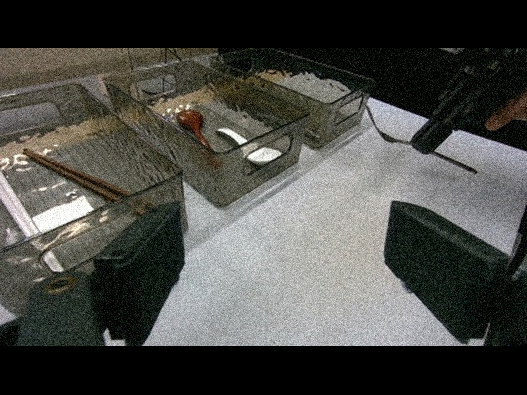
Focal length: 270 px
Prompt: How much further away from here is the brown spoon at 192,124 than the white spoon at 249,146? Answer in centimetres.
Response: 14.1 cm more distance.

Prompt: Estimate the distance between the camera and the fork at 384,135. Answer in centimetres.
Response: The depth is 47.3 cm.

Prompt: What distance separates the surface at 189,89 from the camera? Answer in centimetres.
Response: Somewhere near 48.7 cm.

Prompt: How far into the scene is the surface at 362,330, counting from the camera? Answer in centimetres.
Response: 22.2 cm, roughly.

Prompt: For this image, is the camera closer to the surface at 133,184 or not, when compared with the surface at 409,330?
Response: No

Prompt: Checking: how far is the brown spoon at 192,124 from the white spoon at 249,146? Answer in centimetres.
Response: Around 18.2 cm, point to point.

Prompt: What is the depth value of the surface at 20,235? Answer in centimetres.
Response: The depth is 25.8 cm.

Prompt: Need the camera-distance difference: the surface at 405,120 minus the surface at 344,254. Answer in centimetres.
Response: Around 25.3 cm, I think.

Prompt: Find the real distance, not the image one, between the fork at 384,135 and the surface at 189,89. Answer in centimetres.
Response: Roughly 35.9 cm in a straight line.

